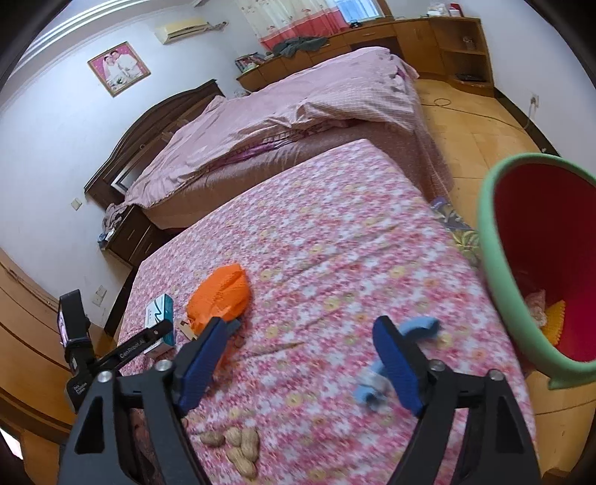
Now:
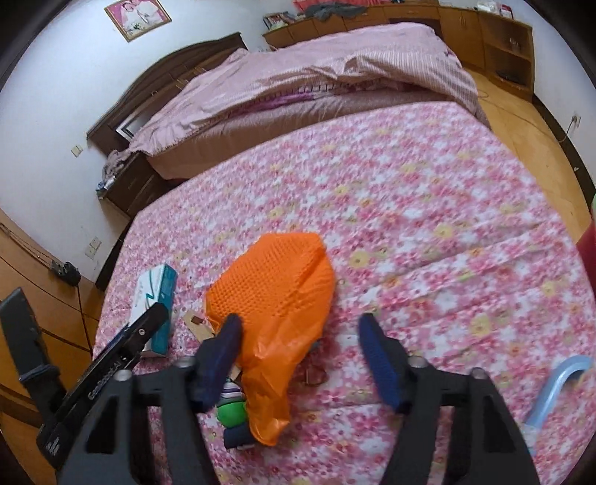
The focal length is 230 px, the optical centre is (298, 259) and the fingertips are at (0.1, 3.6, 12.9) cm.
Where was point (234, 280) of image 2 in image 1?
[198, 295]
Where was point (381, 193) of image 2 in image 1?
[284, 232]
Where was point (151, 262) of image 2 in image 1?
[155, 295]
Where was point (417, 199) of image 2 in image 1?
[305, 231]
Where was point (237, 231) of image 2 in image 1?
[207, 268]
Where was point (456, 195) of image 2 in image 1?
[331, 222]
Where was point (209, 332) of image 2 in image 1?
[189, 328]
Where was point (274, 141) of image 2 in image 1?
[231, 201]
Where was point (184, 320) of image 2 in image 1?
[178, 325]
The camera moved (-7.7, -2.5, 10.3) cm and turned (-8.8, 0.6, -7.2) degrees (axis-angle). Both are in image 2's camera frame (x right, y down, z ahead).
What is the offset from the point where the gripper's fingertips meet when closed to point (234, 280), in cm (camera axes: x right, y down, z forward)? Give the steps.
In image 1: (198, 295)
Lens distortion: too large to triangulate
Depth ~ 14.1 cm
Right of the camera ~ -4.1 cm
Down from the camera ~ 1.3 cm
From the fingertips = (right, down, depth) - fingertips = (-4.1, 1.3, 14.1) - (0.1, 3.6, 12.9) = (-4.2, -2.3, 1.2) cm
Would the fingertips close on that exact spot? no
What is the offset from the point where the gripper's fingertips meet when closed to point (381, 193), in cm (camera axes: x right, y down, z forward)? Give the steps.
In image 1: (284, 232)
Lens distortion: too large to triangulate
Depth ~ 16.3 cm
Right of the camera ~ 6.3 cm
Down from the camera ~ -5.1 cm
From the fingertips = (right, down, depth) - fingertips = (6.3, -5.1, 16.3) - (0.1, 3.6, 12.9) = (6.2, -8.7, 3.4) cm
Would the fingertips close on that exact spot? no
